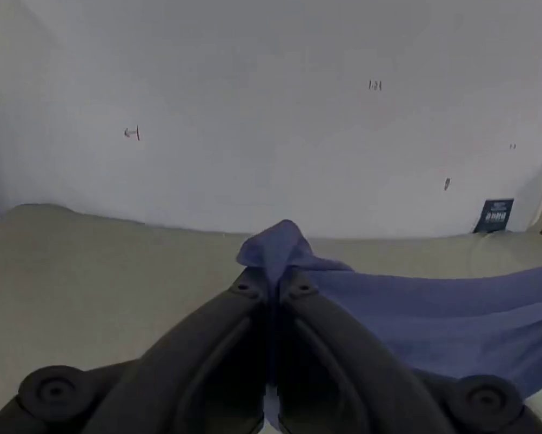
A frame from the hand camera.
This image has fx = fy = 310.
I'd like the distance from the camera to pixel <98, 213>.
Pixel <98, 213> sits 34.2 inches from the camera.
Camera-to-pixel <453, 12> range?
The camera sees pixel <453, 12> at a depth of 24.0 inches.
For pixel <106, 8> and pixel <413, 48>, whose distance to the camera is larger?
Between pixel <106, 8> and pixel <413, 48>, the more distant from the lens is pixel <413, 48>.
If you stretched a string from pixel <413, 48> straight to pixel <98, 213>, how long would it be?
From pixel <413, 48> to pixel <98, 213> it is 40.9 inches.
If you stretched a string from pixel <106, 8> straight to pixel <299, 107>, how long would it be?
From pixel <106, 8> to pixel <299, 107> it is 22.3 inches.
Pixel <194, 61> from pixel <453, 12>, distance?
The distance separating pixel <194, 61> and pixel <453, 12> is roughly 28.6 inches.
